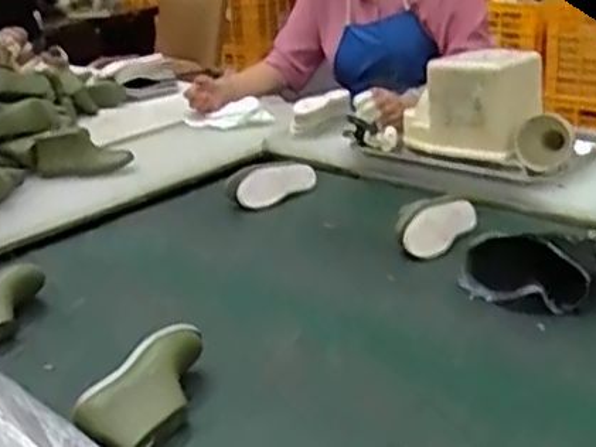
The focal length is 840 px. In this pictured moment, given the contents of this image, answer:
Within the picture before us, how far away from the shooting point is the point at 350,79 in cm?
199.3

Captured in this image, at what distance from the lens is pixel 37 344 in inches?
41.05

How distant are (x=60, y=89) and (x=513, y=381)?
1.306 m

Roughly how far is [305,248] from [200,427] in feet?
1.568

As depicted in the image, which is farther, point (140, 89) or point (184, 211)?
point (140, 89)

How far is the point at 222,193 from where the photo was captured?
4.835 ft

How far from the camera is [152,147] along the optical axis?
1551mm

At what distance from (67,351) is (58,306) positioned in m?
0.106

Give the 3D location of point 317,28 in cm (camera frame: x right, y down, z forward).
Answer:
(4.9, -48.8, 209.9)

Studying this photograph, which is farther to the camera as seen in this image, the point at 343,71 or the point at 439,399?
the point at 343,71

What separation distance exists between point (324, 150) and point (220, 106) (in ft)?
1.047

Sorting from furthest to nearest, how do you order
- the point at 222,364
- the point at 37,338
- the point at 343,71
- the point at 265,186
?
1. the point at 343,71
2. the point at 265,186
3. the point at 37,338
4. the point at 222,364

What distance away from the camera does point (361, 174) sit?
158.0 cm

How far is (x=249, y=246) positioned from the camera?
125.5 cm

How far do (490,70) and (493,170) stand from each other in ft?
0.587

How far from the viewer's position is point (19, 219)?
1355 millimetres

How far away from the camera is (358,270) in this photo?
1.181 meters

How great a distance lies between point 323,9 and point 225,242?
100.3cm

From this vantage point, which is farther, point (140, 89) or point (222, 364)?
point (140, 89)

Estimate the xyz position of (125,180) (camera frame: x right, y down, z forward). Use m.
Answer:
(-0.309, -0.077, 1.486)

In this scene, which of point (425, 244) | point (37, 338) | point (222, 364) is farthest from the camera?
point (425, 244)

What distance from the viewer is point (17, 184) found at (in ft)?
4.948

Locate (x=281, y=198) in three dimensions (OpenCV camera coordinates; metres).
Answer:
(-0.030, -0.044, 1.494)
